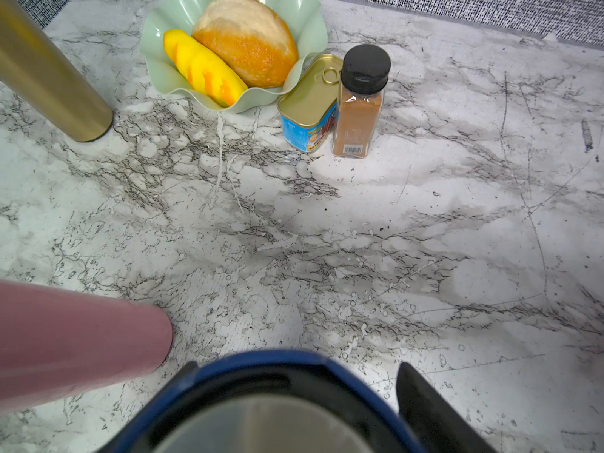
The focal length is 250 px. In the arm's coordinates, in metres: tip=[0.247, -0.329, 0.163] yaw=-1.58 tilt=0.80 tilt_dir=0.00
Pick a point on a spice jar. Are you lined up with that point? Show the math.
Spice jar: pixel (366, 62)
Spot straight below the gripper: (294, 342)
Gap right in the picture ≈ 0.064 m
Gap up in the picture ≈ 0.217 m
Picture right, in the arm's axes = (cos(yaw), sin(yaw)) = (cos(-1.58), sin(-1.58)) = (-0.009, -1.000)
Picture up, in the arm's axes = (-sin(yaw), cos(yaw)) = (1.000, -0.009)
Move = gap right × picture right + gap up × picture up = 0.064 × (-0.009, -1.000) + 0.217 × (1.000, -0.009) = (0.216, -0.066) m
New position = tip + move = (0.247, -0.329) + (0.216, -0.066) = (0.463, -0.395) m
Distance to move = √(0.216² + (-0.066)²) = 0.226 m
Lined up (within 0.02 m)? 0.226 ≥ 0.02, so no
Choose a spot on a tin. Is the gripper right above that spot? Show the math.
Tin: pixel (308, 106)
Spot straight below the gripper: (294, 342)
Gap right in the picture ≈ 0.018 m
Gap up in the picture ≈ 0.225 m
Picture right, in the arm's axes = (cos(yaw), sin(yaw)) = (cos(-1.58), sin(-1.58)) = (-0.009, -1.000)
Picture up, in the arm's axes = (-sin(yaw), cos(yaw)) = (1.000, -0.009)
Move = gap right × picture right + gap up × picture up = 0.018 × (-0.009, -1.000) + 0.225 × (1.000, -0.009) = (0.225, -0.020) m
New position = tip + move = (0.247, -0.329) + (0.225, -0.020) = (0.472, -0.349) m
Distance to move = √(0.225² + (-0.020)²) = 0.226 m
Lined up (within 0.02 m)? 0.226 ≥ 0.02, so no
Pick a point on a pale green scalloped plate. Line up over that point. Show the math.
Pale green scalloped plate: pixel (177, 17)
Spot straight below the gripper: (294, 342)
Gap right in the picture ≈ -0.151 m
Gap up in the picture ≈ 0.375 m
Picture right, in the arm's axes = (cos(yaw), sin(yaw)) = (cos(-1.58), sin(-1.58)) = (-0.009, -1.000)
Picture up, in the arm's axes = (-sin(yaw), cos(yaw)) = (1.000, -0.009)
Move = gap right × picture right + gap up × picture up = -0.151 × (-0.009, -1.000) + 0.375 × (1.000, -0.009) = (0.376, 0.148) m
New position = tip + move = (0.247, -0.329) + (0.376, 0.148) = (0.623, -0.181) m
Distance to move = √(0.376² + 0.148²) = 0.404 m
Lined up already (within 0.02 m)? 0.404 ≥ 0.02, so no
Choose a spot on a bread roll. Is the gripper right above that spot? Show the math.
Bread roll: pixel (241, 29)
Spot straight below the gripper: (294, 342)
Gap right in the picture ≈ -0.059 m
Gap up in the picture ≈ 0.317 m
Picture right, in the arm's axes = (cos(yaw), sin(yaw)) = (cos(-1.58), sin(-1.58)) = (-0.009, -1.000)
Picture up, in the arm's axes = (-sin(yaw), cos(yaw)) = (1.000, -0.009)
Move = gap right × picture right + gap up × picture up = -0.059 × (-0.009, -1.000) + 0.317 × (1.000, -0.009) = (0.318, 0.056) m
New position = tip + move = (0.247, -0.329) + (0.318, 0.056) = (0.565, -0.273) m
Distance to move = √(0.318² + 0.056²) = 0.323 m
Lined up (within 0.02 m)? 0.323 ≥ 0.02, so no
